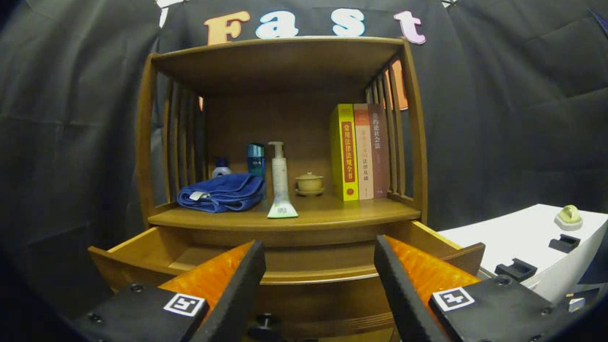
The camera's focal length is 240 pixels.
Tell me the distance from the viewpoint to the saucer @ 309,192. (Unit: cm) Answer in a sentence.
=> The camera is separated from the saucer @ 309,192 by 67.7 centimetres.
How far back from the lens is pixel 375,196, in cm? Answer in a sentence.
=> Pixel 375,196 has a depth from the camera of 59.7 centimetres.
At what distance from the camera does the countertop @ 348,214 appear, in cm? Answer in a sentence.
=> The estimated depth of the countertop @ 348,214 from the camera is 46.8 centimetres.
Give the 3D distance separating the folded blue towel @ 221,192 and the white pump tube @ 281,184. (Unit: cm) Answer in a sentence.
=> The Euclidean distance from the folded blue towel @ 221,192 to the white pump tube @ 281,184 measures 22.6 centimetres.
Estimate how far from the lens the white pump tube @ 281,184 is. (Unit: cm) Answer in a sentence.
=> The white pump tube @ 281,184 sits 71.2 centimetres from the camera.
